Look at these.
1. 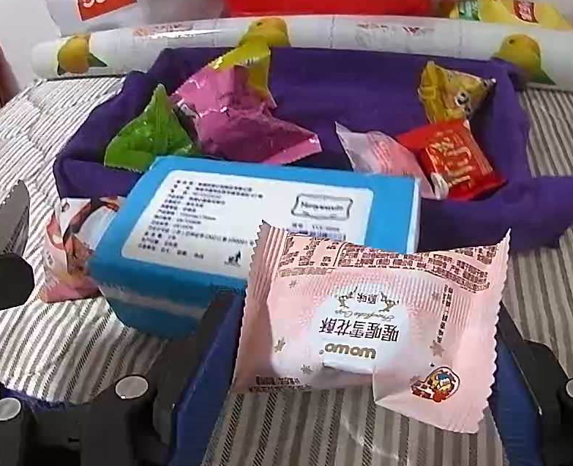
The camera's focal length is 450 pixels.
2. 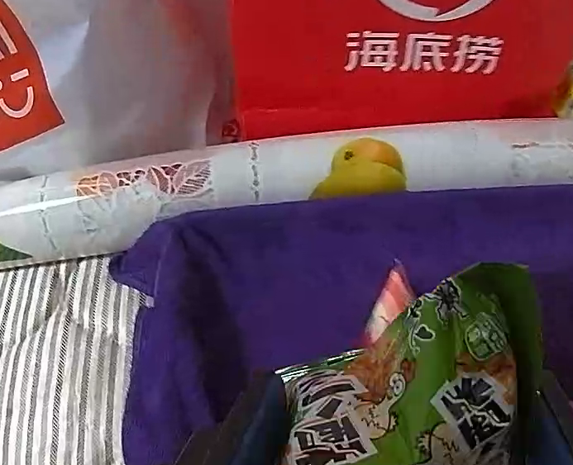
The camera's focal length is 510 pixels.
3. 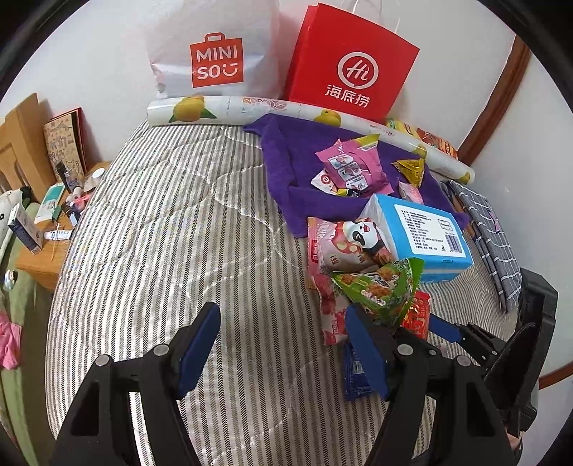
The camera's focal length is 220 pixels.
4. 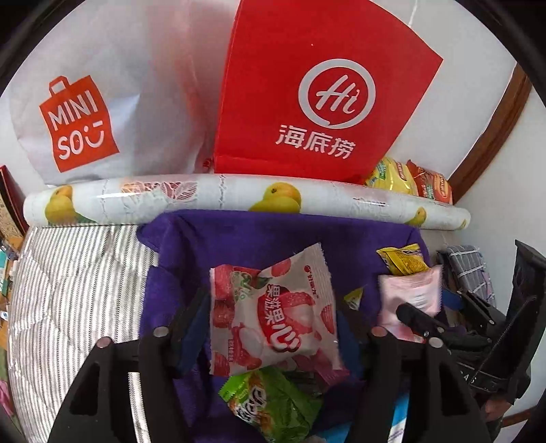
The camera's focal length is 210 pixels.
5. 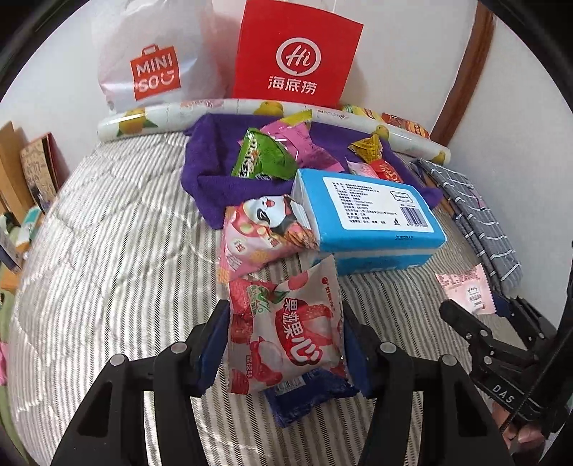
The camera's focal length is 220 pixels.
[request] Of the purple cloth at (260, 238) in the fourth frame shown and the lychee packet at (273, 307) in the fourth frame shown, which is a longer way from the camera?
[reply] purple cloth
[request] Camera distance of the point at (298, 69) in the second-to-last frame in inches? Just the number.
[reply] 5.6
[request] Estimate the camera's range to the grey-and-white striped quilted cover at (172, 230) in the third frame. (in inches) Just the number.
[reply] 8.3
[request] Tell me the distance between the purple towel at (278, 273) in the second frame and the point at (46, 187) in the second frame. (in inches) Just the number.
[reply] 5.6
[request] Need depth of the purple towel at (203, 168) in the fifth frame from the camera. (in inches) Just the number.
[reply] 8.1
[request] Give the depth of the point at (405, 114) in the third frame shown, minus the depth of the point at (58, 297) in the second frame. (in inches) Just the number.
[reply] 7.9
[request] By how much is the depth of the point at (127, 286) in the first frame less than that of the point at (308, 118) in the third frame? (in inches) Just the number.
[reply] 5.0
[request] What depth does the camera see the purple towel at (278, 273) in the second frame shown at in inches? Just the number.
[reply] 10.8
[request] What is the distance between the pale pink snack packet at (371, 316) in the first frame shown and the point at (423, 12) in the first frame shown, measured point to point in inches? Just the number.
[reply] 16.3
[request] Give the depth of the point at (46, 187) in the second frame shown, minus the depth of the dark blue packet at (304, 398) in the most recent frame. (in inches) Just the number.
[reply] 5.8
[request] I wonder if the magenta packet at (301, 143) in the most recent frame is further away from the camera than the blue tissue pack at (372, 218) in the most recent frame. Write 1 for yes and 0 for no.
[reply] 1
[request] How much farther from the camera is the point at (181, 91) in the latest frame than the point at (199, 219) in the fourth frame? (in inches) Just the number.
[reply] 3.6
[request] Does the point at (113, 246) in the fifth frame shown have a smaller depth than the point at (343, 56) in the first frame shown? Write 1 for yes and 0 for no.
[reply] 1
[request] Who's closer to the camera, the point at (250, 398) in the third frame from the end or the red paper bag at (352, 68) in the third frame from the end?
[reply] point at (250, 398) in the third frame from the end
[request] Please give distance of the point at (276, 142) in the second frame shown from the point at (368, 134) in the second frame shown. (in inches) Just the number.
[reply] 2.0
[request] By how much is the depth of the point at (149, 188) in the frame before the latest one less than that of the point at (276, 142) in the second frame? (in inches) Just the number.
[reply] 4.1
